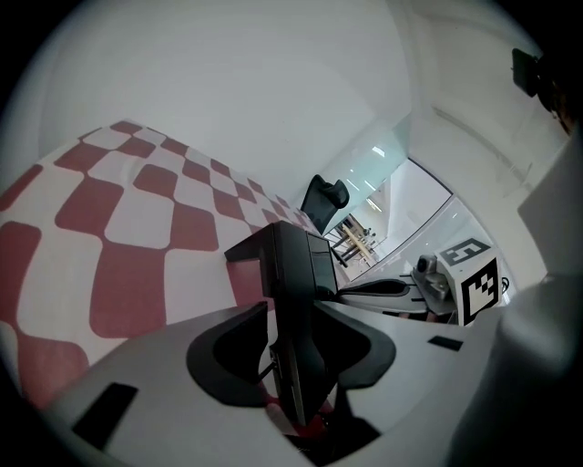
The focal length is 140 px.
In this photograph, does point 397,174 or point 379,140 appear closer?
point 379,140

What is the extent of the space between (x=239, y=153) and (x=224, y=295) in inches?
38.88

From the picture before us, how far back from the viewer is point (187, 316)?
0.305 feet

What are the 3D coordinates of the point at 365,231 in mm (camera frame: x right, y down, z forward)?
(1795, -95, 3121)

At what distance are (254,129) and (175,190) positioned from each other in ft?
2.80

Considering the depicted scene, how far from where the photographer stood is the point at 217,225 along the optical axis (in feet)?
0.65

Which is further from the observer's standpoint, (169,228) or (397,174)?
(397,174)

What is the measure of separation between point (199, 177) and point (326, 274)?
1.001 ft

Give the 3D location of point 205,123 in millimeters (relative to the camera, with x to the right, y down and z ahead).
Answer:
(-506, -652, 592)

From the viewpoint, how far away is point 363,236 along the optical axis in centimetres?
314.9

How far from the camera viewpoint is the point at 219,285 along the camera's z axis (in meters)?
0.14

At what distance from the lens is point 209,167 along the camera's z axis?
30.7 centimetres

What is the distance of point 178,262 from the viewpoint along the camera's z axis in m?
0.12

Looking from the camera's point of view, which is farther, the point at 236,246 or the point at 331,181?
the point at 331,181

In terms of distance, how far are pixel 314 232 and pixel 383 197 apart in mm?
3016

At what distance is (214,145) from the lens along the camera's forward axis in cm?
71.6

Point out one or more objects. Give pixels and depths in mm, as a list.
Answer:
- telephone handset [291,275]: 118 mm

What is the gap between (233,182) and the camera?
1.148ft
